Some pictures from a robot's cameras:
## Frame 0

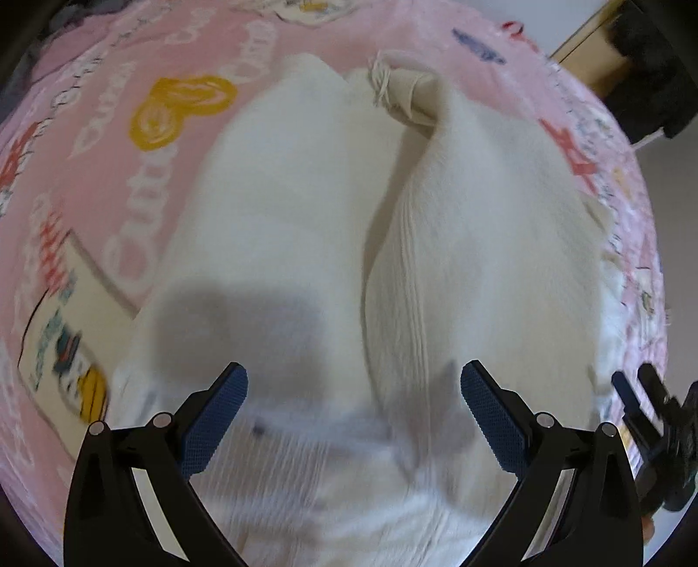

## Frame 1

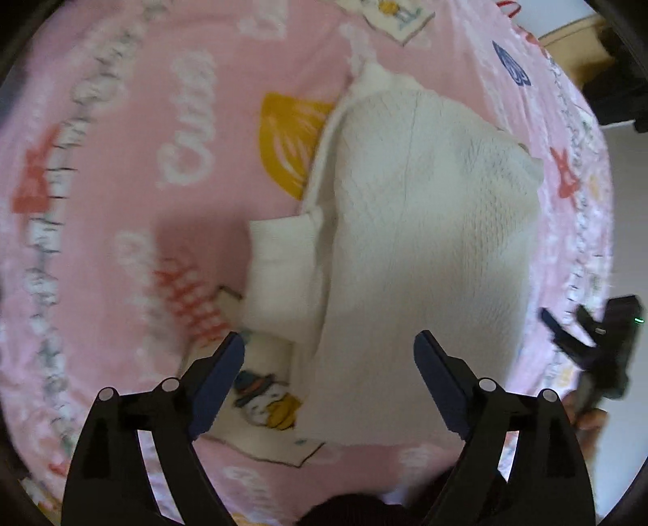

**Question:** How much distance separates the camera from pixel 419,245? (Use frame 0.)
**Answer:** 13.8 cm

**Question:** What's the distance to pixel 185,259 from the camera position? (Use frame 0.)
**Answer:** 12.5 cm

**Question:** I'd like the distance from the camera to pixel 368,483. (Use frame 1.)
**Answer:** 26.1 cm

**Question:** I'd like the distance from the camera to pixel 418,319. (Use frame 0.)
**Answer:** 13.5 cm

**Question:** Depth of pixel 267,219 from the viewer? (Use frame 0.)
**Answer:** 14.0 cm

